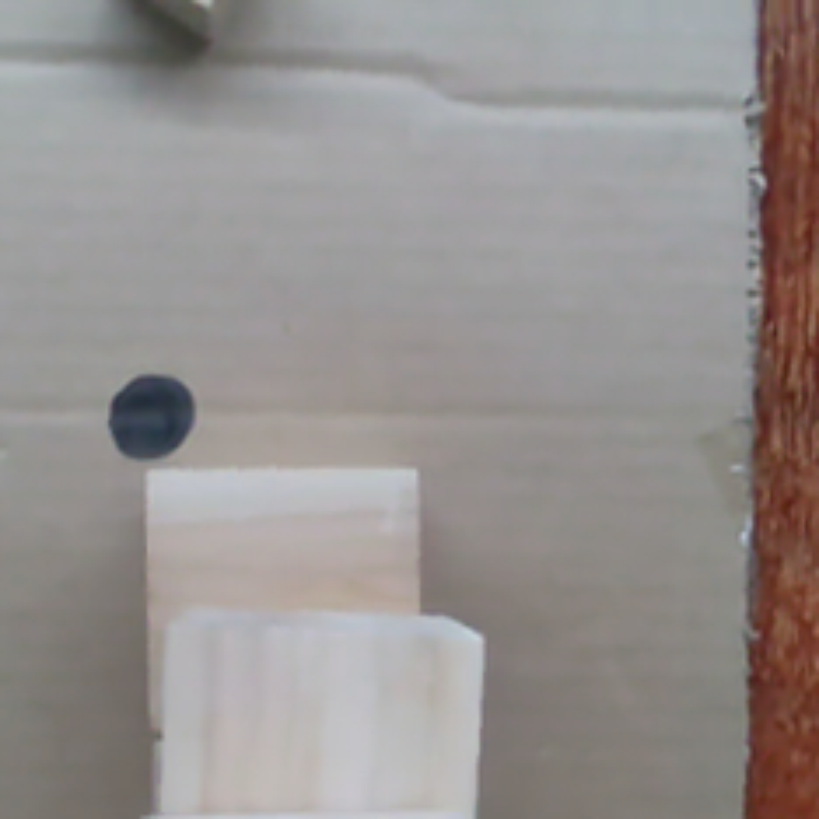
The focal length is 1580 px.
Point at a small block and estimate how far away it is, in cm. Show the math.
Pixel: (320, 715)
Edges: (167, 711), (482, 719)
Size in the image = √((482 - 167)² + (719 - 711)²) = 315 px
Physical size ≈ 5.8 cm
Distance from the camera = focal length · physical size / size in the image = 1580 · 5.8 / 315 = 29.1 cm
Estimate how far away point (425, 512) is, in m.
0.408
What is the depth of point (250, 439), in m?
0.404
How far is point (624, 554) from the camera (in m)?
0.413
